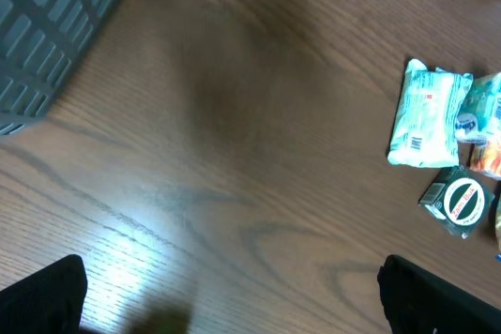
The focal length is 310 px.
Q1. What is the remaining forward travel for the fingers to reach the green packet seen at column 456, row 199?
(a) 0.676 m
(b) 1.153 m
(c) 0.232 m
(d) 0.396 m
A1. (c) 0.232 m

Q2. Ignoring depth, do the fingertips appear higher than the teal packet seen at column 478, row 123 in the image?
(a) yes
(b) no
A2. (b) no

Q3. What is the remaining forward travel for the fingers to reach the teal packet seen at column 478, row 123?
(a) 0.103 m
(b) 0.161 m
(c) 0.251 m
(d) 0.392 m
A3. (c) 0.251 m

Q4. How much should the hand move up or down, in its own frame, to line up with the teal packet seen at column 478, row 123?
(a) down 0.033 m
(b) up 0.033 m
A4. (a) down 0.033 m

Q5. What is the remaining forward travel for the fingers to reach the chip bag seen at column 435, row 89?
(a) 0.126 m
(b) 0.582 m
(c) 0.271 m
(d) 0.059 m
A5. (c) 0.271 m

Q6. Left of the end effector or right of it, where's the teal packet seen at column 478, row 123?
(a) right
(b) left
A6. (a) right

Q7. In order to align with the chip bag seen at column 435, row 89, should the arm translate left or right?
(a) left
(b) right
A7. (b) right

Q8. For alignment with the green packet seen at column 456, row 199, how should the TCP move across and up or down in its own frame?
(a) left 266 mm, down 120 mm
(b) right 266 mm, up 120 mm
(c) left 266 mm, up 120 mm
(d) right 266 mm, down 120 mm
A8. (d) right 266 mm, down 120 mm

